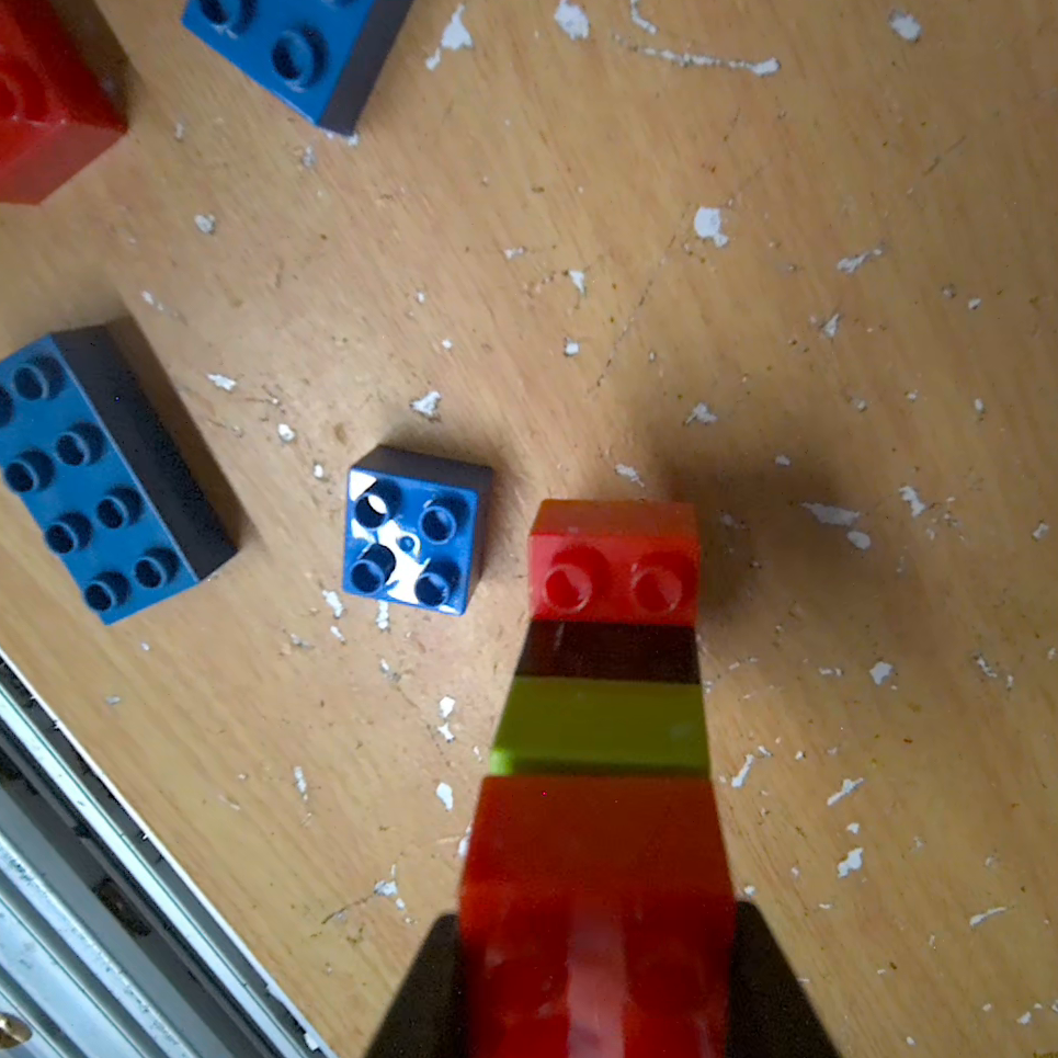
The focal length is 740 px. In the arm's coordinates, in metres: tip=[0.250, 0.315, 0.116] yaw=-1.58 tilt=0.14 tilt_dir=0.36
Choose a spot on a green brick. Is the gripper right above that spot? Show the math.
Green brick: at (576, 725)
Going straight down, the gripper lands at: (576, 951)
Gap right in the picture ≈ -0.001 m
Gap up in the picture ≈ 0.020 m
Picture right, in the arm's axes = (cos(yaw), sin(yaw)) = (cos(-1.58), sin(-1.58)) = (-0.009, -1.000)
Picture up, in the arm's axes = (-sin(yaw), cos(yaw)) = (1.000, -0.009)
Move = gap right · picture right + gap up · picture up = -0.001 · (-0.009, -1.000) + 0.020 · (1.000, -0.009) = (0.020, 0.001) m
Goal = tip + move = (0.250, 0.315) + (0.020, 0.001) = (0.270, 0.316) m
Distance to move = √(0.020² + 0.001²) = 0.02002 m
Lined up (within 0.02 m)? 0.02002 ≥ 0.02, so no
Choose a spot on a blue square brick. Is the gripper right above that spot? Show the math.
Blue square brick: at (57, 410)
Going straight down, the gripper lands at: (576, 951)
Gap right in the picture ≈ -0.127 m
Gap up in the picture ≈ 0.046 m
Picture right, in the arm's axes = (cos(yaw), sin(yaw)) = (cos(-1.58), sin(-1.58)) = (-0.009, -1.000)
Picture up, in the arm's axes = (-sin(yaw), cos(yaw)) = (1.000, -0.009)
Move = gap right · picture right + gap up · picture up = -0.127 · (-0.009, -1.000) + 0.046 · (1.000, -0.009) = (0.047, 0.127) m
Goal = tip + move = (0.250, 0.315) + (0.047, 0.127) = (0.297, 0.442) m
Distance to move = √(0.047² + 0.127²) = 0.135 m
Lined up (within 0.02 m)? 0.135 ≥ 0.02, so no
